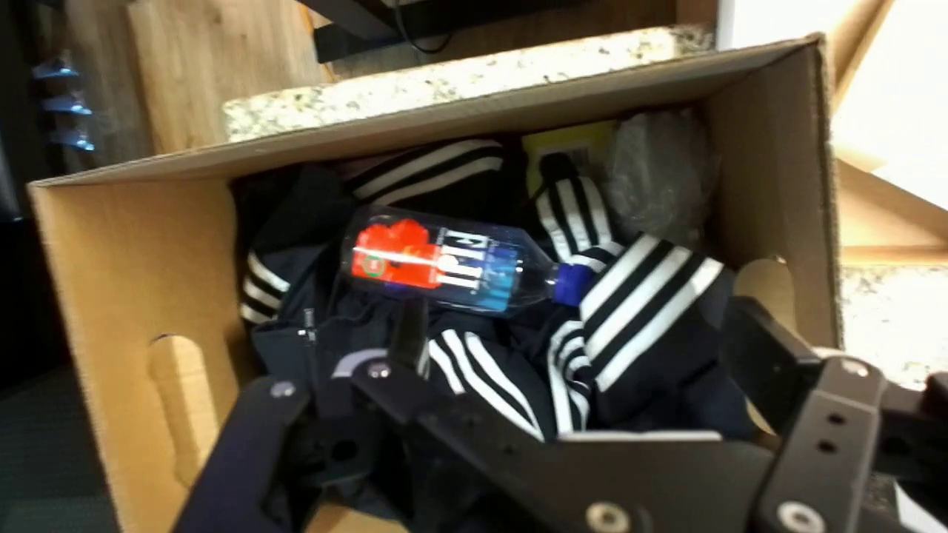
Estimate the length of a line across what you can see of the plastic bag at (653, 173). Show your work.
Physical size ≈ 7.6 cm
Edge pixels: (607, 167), (715, 181)
Apparent size = √((715 − 607)² + (181 − 167)²) = 109 px
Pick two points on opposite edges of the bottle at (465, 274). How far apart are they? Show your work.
Physical size ≈ 6.4 cm
Edge pixels: (460, 309), (474, 222)
Apparent size = √((474 − 460)² + (309 − 222)²) = 88 px
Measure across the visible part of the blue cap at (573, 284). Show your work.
Physical size ≈ 2.9 cm
Edge pixels: (569, 305), (578, 265)
Apparent size = √((578 − 569)² + (305 − 265)²) = 41 px
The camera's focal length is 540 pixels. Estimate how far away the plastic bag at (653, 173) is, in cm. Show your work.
Depth = focal length × physical size ÷ apparent size = 540 × 7.6 ÷ 109 = 37.7 cm
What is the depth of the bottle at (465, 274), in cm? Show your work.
Depth = focal length × physical size ÷ apparent size = 540 × 6.4 ÷ 88 = 39.3 cm
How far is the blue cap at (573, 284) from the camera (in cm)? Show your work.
Depth = focal length × physical size ÷ apparent size = 540 × 2.9 ÷ 41 = 38.2 cm
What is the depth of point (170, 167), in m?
0.31
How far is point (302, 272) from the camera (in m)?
0.41
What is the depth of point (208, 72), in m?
1.46
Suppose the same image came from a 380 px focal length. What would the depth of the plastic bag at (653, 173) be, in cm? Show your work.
Depth = focal length × physical size ÷ apparent size = 380 × 7.6 ÷ 109 = 26.5 cm
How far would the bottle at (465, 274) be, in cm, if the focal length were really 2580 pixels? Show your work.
Depth = focal length × physical size ÷ apparent size = 2580 × 6.4 ÷ 88 = 187.6 cm
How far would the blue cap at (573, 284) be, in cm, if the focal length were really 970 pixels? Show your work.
Depth = focal length × physical size ÷ apparent size = 970 × 2.9 ÷ 41 = 68.6 cm
